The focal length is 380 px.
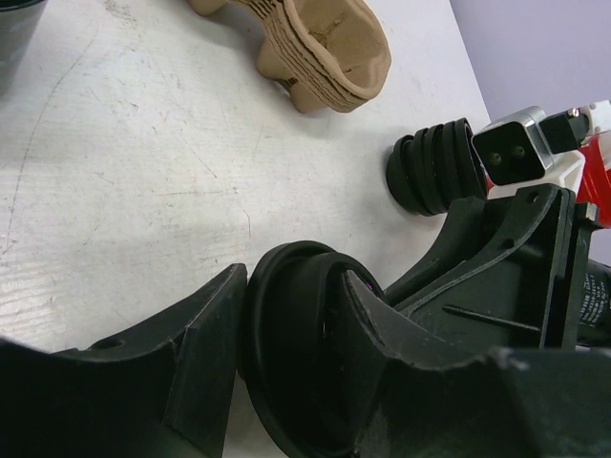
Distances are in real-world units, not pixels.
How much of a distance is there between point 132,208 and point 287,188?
0.120 m

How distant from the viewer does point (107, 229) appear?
20.0 cm

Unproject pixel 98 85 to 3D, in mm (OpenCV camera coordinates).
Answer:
(-119, -86, 216)

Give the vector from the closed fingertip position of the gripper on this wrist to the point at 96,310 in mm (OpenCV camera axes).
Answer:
(-99, 22, 38)

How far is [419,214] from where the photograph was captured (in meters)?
0.413

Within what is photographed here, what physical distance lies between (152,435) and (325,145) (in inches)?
11.71

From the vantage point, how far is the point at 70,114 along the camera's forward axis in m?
0.202

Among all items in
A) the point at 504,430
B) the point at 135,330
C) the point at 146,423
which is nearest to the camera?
the point at 504,430

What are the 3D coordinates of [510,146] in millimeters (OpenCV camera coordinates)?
(131, -55, 235)

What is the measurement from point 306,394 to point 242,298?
4.1cm

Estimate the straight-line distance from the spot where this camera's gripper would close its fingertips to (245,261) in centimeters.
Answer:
10.8

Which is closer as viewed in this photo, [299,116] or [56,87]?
[56,87]

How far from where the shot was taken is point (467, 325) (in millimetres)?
188

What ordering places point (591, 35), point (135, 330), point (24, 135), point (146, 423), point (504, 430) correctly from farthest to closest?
point (591, 35), point (24, 135), point (135, 330), point (146, 423), point (504, 430)

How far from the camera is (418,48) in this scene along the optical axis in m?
0.527

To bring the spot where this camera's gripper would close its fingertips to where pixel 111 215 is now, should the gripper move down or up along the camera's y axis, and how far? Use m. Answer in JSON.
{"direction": "up", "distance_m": 0.027}

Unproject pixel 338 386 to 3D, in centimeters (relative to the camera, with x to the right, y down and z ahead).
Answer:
(1.2, 5.3, 12.9)

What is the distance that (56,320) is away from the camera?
17.6 cm

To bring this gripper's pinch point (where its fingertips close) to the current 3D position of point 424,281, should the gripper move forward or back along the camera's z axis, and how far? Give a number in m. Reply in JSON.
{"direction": "forward", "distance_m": 0.067}

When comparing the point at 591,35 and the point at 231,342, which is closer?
the point at 231,342

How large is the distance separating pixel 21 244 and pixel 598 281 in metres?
0.307

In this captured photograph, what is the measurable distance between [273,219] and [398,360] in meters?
0.220

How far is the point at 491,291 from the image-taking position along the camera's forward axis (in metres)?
0.192

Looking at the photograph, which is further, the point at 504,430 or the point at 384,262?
the point at 384,262

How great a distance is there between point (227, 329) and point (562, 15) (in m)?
0.792

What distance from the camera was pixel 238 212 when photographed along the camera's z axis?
258 millimetres

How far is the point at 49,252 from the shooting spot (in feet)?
0.591
